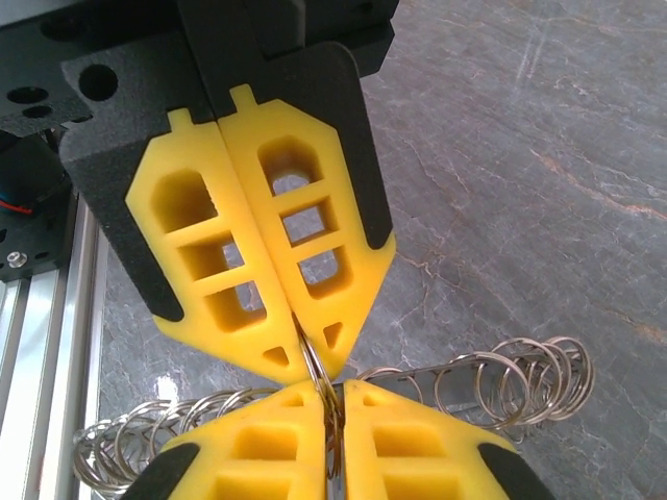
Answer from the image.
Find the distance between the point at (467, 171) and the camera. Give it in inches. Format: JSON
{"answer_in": 14.4}
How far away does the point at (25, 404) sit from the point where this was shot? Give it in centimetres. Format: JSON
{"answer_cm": 26.8}
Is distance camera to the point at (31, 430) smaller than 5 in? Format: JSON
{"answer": false}
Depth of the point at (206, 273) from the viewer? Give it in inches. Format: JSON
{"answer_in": 3.4}
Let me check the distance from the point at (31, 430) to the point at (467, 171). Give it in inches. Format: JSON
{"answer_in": 14.9}
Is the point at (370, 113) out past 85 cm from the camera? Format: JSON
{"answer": false}
